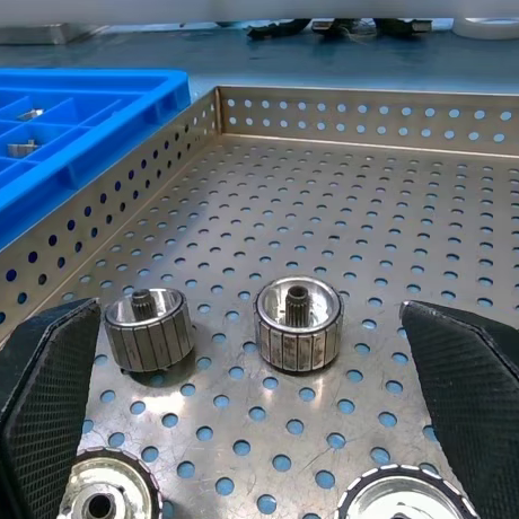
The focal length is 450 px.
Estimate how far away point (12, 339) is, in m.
0.073
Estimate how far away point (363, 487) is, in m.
0.123
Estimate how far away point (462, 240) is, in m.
0.233
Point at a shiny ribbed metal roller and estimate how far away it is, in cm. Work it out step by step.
Pixel: (148, 324)
Edges: (108, 338), (190, 321)
Size in the image = √((190 - 108)² + (338 - 321)²) = 84 px
Real size ≈ 3.5 cm
Depth = focal length × real size / size in the image = 450 × 3.5 / 84 = 18.8 cm
